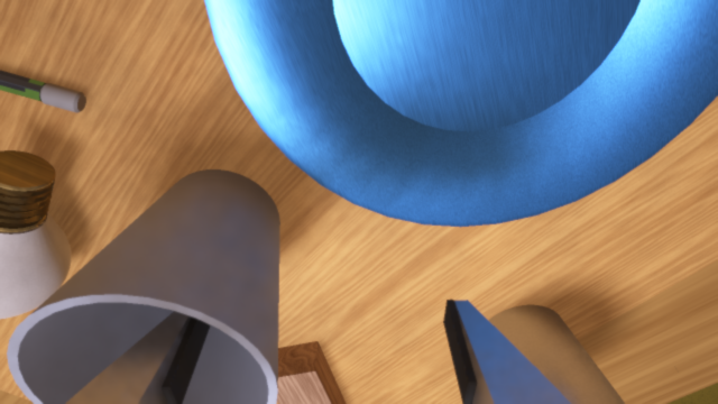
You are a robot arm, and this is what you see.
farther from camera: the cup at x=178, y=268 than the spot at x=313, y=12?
Nope
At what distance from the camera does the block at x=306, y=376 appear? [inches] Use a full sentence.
Along the camera's viewing axis, the block at x=306, y=376 is 10.2 in out.
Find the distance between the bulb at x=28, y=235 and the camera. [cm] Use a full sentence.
The bulb at x=28, y=235 appears at a camera distance of 18.1 cm.
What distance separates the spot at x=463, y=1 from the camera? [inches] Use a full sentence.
The z-distance from the camera to the spot at x=463, y=1 is 6.4 in.
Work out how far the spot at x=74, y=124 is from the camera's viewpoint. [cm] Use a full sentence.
The camera sees the spot at x=74, y=124 at a depth of 19.0 cm.
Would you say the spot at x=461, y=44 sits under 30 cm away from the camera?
Yep
